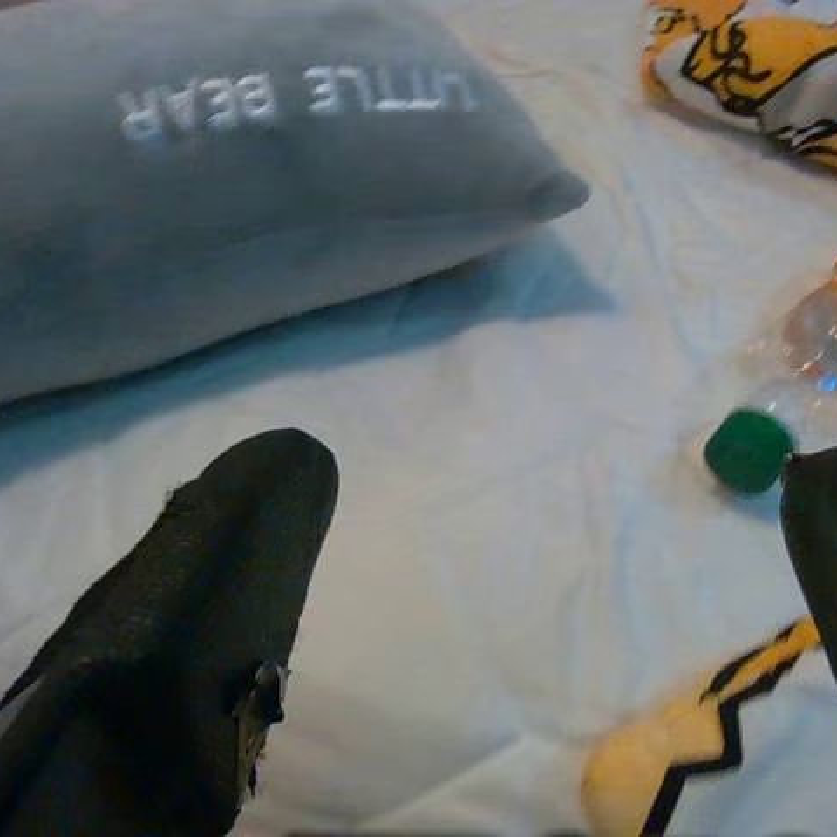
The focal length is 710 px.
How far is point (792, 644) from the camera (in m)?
0.229
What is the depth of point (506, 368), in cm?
34.5
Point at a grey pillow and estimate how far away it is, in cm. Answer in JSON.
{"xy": [173, 175], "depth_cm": 28.1}
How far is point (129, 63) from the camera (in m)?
0.283
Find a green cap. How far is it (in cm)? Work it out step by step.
Location: (747, 452)
Edges: (724, 484), (773, 419)
Apparent size = sqrt((773 - 724)^2 + (484 - 419)^2) = 81 px
True size: about 3.1 cm
Depth = focal length * true size / apparent size = 710 * 3.1 / 81 = 27.2 cm
